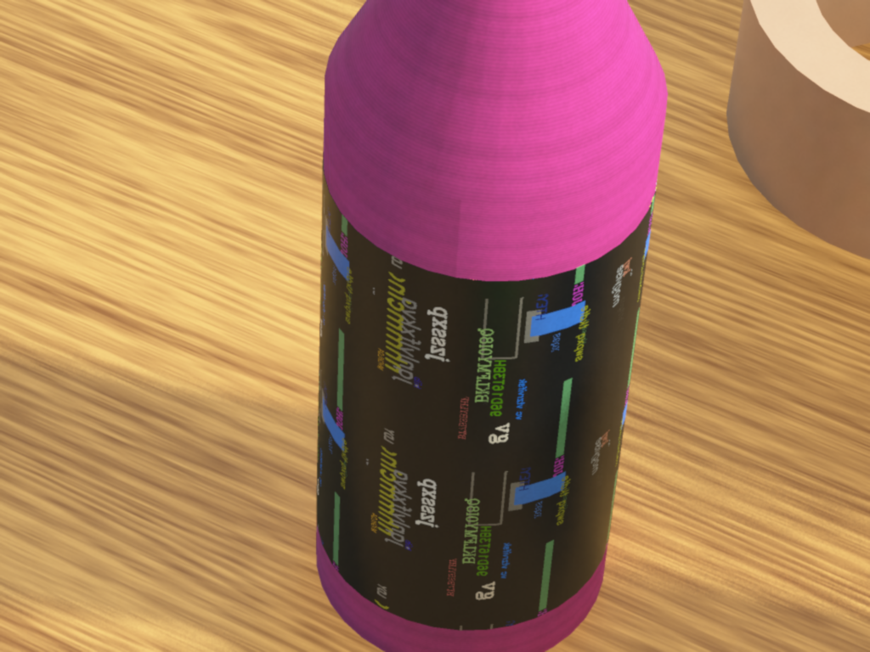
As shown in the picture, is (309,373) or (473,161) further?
(309,373)

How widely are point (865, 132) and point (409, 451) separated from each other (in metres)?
0.181

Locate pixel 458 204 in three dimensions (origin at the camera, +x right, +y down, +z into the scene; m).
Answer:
(0.004, -0.023, 0.544)

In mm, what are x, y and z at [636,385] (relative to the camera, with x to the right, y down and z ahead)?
(50, 15, 712)

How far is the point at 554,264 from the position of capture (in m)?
0.558

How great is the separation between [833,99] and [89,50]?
20.9 cm

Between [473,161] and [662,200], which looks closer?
[473,161]

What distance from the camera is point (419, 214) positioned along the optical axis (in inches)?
21.64

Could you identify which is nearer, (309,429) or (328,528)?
(328,528)

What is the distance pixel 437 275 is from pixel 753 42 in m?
0.212

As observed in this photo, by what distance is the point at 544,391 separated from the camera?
1.917 ft

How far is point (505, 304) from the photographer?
1.846 ft

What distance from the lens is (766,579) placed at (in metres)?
0.671

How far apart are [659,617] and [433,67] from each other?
17.8 cm

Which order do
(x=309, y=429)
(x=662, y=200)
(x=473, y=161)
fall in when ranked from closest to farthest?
(x=473, y=161)
(x=309, y=429)
(x=662, y=200)

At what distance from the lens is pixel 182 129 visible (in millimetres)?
770

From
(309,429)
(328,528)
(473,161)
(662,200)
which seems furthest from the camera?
(662,200)

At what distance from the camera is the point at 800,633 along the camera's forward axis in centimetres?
66.0

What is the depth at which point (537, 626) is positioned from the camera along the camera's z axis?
0.644 metres

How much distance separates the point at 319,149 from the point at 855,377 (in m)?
0.157

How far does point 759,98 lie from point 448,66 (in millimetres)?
226

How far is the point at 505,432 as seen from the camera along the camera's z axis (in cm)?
59.0

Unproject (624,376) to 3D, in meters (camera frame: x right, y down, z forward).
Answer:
(0.040, 0.011, 0.607)
